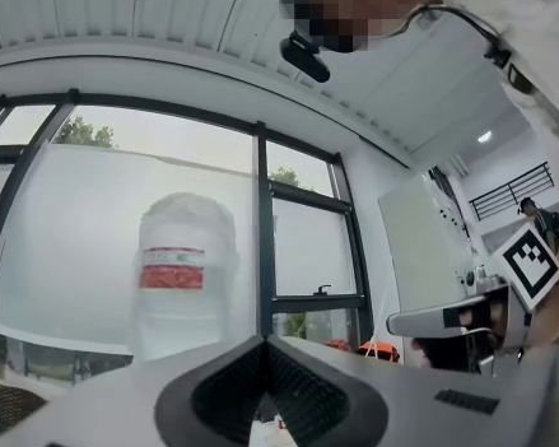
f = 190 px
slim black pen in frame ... no
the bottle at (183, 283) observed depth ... 382 mm
